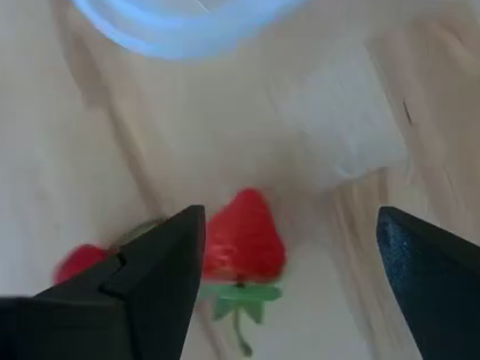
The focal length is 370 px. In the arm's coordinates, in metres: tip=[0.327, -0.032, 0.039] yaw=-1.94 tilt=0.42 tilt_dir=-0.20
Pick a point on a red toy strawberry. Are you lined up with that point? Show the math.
Red toy strawberry: pixel (244, 245)
Spot straight below the gripper: (292, 211)
Error right in the picture ~ -0.016 m
Error up in the picture ~ -0.009 m
Picture right, in the arm's axes = (cos(yaw), sin(yaw)) = (cos(-1.94), sin(-1.94)) = (-0.361, -0.933)
Picture up, in the arm's axes = (-sin(yaw), cos(yaw)) = (0.933, -0.361)
Move = error right * picture right + error up * picture up = -0.016 * (-0.361, -0.933) + (-0.009) * (0.933, -0.361) = (-0.003, 0.018) m
Goal = tip + move = (0.327, -0.032) + (-0.003, 0.018) = (0.324, -0.014) m
Length of the move = sqrt((-0.003)**2 + 0.018**2) = 0.018 m
Lined up (within 0.02 m)? 0.018 < 0.02, so yes
